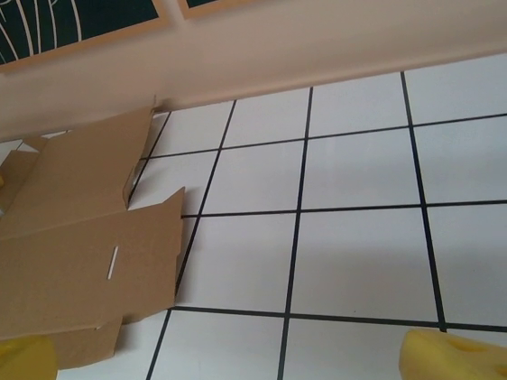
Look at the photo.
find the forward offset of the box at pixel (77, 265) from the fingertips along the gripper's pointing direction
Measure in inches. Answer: Along the gripper's pointing direction, the box at pixel (77, 265) lies ahead of the fingertips by 9.7 in.
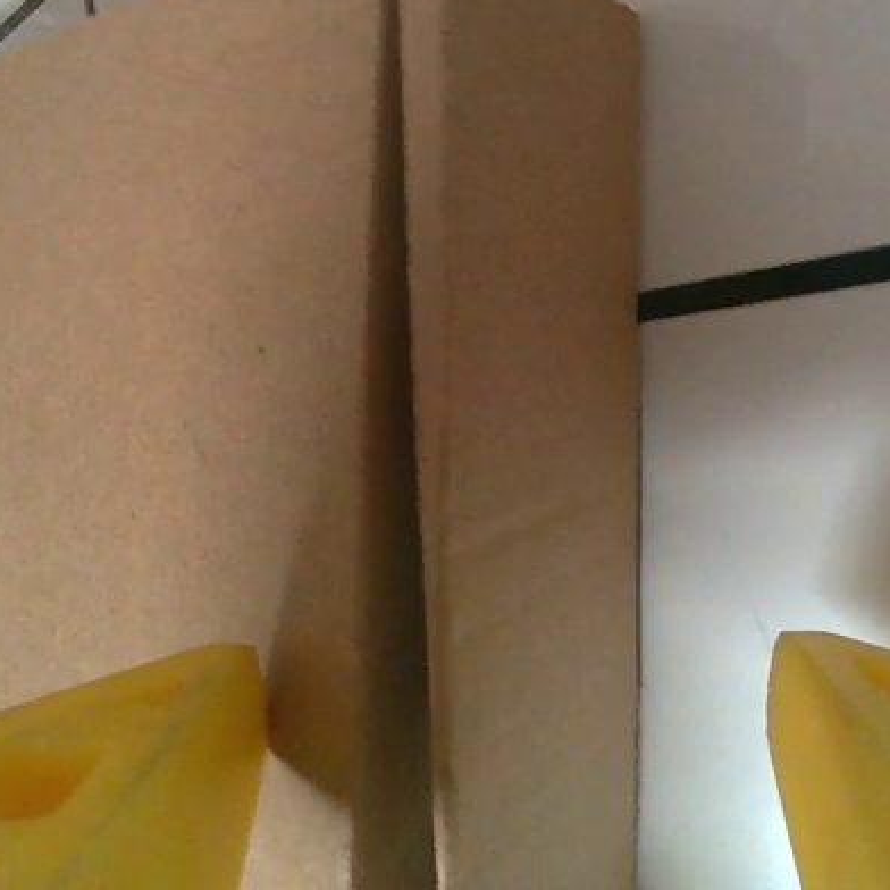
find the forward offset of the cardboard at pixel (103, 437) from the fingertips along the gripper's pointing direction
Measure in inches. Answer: Along the gripper's pointing direction, the cardboard at pixel (103, 437) lies ahead of the fingertips by 1.3 in.
